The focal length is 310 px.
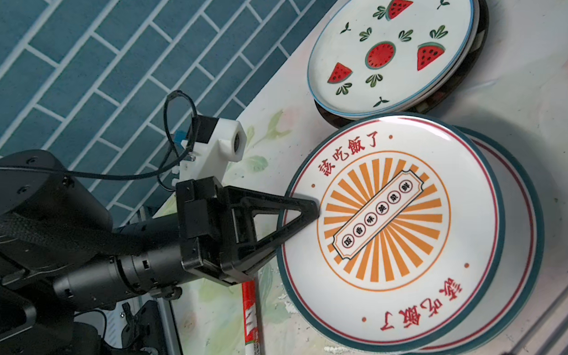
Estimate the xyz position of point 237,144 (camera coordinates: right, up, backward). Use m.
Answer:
(-0.040, 0.027, -0.301)

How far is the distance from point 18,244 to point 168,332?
0.940ft

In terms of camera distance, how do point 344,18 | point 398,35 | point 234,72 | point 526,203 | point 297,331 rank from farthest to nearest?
point 234,72 → point 344,18 → point 398,35 → point 297,331 → point 526,203

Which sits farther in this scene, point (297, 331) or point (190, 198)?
point (297, 331)

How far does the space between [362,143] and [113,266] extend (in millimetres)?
209

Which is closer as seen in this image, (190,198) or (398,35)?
(190,198)

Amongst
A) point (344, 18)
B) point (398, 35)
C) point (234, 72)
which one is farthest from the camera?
point (234, 72)

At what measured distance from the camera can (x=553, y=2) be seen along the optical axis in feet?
0.955

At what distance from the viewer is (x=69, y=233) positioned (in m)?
0.217

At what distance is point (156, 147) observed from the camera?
611 millimetres

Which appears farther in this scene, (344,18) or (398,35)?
(344,18)

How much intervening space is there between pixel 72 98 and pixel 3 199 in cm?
37.2

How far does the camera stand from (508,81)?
28.7 cm

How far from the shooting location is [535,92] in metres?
0.264

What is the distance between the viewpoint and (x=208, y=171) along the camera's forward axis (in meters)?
0.286

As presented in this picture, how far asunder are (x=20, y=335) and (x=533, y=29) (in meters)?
0.503

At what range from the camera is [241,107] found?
2.085ft

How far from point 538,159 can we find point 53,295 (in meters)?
0.397

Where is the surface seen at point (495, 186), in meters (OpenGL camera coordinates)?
(0.140, -0.005, -0.182)

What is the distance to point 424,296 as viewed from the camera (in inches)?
7.54

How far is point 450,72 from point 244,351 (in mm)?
364

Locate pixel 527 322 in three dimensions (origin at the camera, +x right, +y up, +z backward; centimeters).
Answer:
(18.3, -10.2, -19.9)

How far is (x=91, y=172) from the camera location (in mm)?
589
